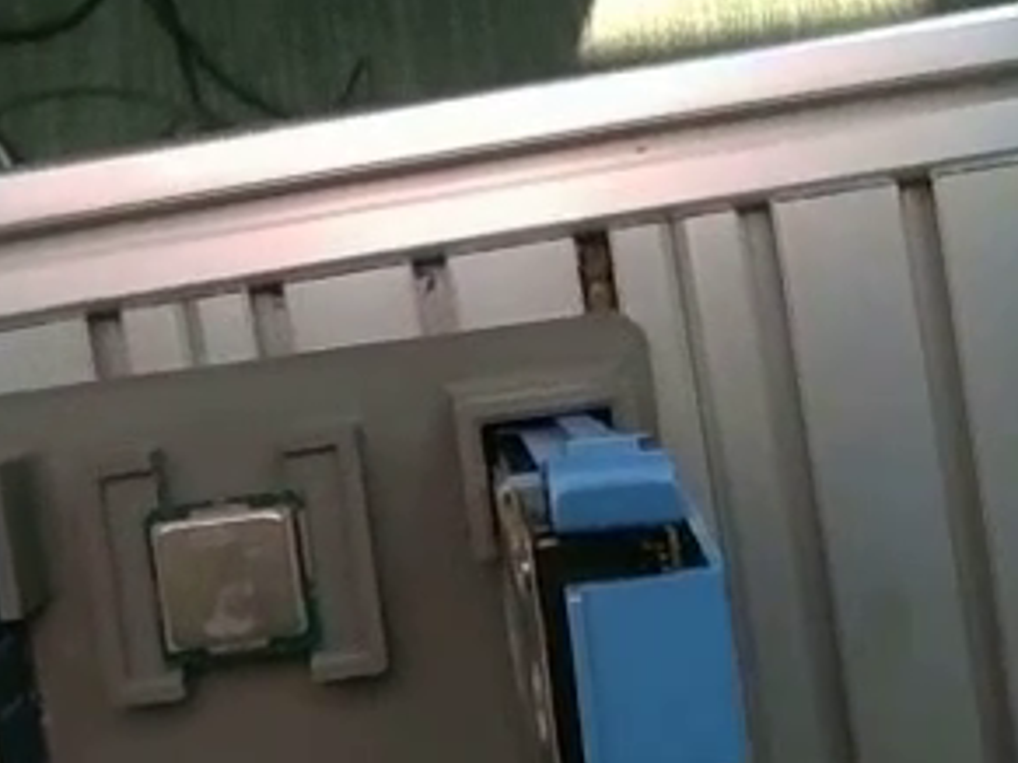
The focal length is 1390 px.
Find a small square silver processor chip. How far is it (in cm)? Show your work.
Position in the image: (225, 558)
Opposite edges: (220, 506), (241, 655)
Size in pixels = √((241 − 220)² + (655 − 506)²) = 150 px
True size ≈ 3.5 cm
Depth = focal length × true size / size in pixels = 1390 × 3.5 / 150 = 32.4 cm
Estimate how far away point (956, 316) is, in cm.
33.8
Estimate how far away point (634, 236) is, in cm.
33.7
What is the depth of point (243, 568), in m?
0.32
